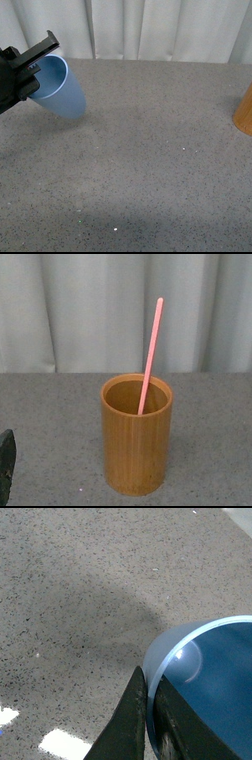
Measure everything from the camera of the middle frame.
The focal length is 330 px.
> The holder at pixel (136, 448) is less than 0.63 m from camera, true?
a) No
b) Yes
b
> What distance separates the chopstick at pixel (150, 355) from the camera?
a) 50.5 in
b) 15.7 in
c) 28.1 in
b
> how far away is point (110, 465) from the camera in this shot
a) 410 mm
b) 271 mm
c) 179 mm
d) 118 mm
a
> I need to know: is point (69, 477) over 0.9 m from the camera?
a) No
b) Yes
a
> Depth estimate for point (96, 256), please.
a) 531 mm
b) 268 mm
a
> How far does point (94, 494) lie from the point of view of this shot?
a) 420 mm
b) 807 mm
a
